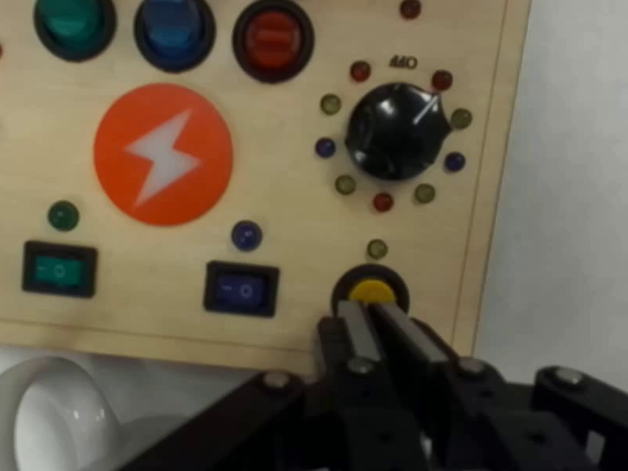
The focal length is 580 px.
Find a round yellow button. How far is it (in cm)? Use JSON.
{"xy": [371, 291], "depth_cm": 16.8}
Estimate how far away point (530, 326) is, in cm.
19.7
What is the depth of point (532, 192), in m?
0.192
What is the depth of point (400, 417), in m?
0.103
